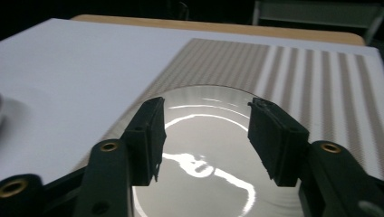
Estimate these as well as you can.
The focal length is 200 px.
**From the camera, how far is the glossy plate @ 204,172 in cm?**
Roughly 18.4 centimeters from the viewpoint.

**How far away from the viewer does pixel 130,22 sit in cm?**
It's about 52.2 centimeters away.

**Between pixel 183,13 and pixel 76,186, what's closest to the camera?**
Going with pixel 76,186.

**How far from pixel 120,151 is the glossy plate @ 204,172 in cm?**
Close to 13.0 centimeters.

